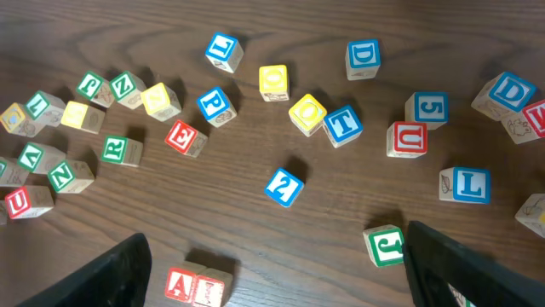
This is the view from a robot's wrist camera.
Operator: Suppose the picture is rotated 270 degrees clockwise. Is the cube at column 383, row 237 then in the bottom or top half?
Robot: Top.
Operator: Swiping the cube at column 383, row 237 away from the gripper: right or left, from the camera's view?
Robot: Right.
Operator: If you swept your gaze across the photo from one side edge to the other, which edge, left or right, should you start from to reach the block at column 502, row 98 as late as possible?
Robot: Left.
